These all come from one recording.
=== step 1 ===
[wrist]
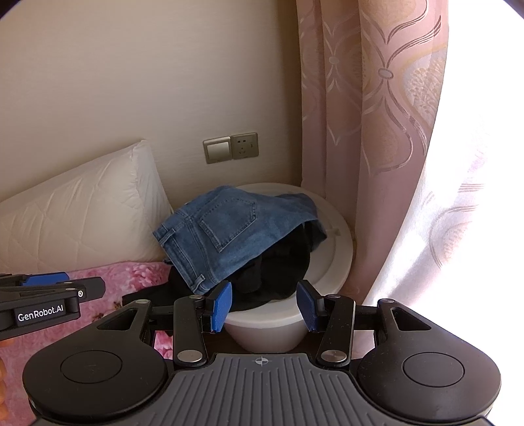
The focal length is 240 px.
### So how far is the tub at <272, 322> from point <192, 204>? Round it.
Roughly 14 in.

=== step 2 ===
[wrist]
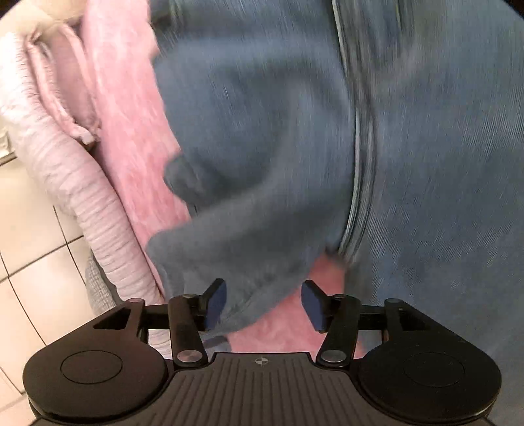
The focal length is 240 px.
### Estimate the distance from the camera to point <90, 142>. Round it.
Roughly 18 in.

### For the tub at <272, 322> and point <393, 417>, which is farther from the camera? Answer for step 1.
The tub at <272, 322>.

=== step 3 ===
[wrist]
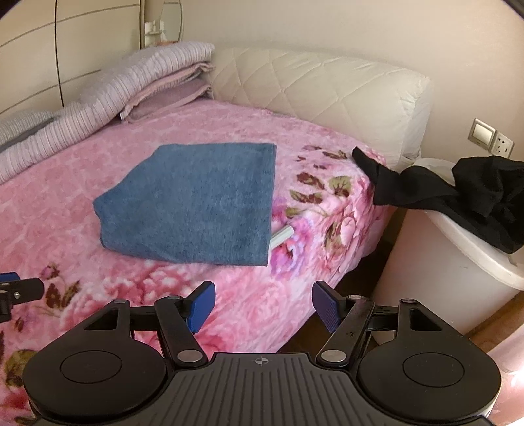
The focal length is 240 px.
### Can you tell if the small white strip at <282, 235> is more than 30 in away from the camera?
No.

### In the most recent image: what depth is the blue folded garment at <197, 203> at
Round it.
Roughly 14 in.

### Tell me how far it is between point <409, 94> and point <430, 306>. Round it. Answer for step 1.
Roughly 13 in.

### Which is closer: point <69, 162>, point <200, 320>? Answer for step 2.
Point <200, 320>.

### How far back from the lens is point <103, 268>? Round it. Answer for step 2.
Roughly 20 in.

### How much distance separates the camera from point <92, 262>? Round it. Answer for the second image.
Roughly 23 in.

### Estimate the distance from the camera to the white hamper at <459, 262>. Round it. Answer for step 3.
Roughly 15 in.

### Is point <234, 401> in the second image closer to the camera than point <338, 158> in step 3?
Yes.

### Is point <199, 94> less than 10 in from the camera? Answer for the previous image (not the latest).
Yes.

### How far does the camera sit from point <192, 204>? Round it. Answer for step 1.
Roughly 25 in.

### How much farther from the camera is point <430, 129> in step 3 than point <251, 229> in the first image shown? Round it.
3 in.

